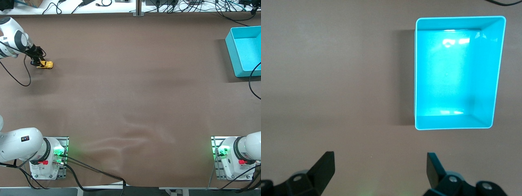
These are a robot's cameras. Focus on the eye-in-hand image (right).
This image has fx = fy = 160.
lateral correction for the empty bin at pixel (x=456, y=121): right
remaining gripper advance to the empty bin at pixel (x=456, y=121): 36.5cm
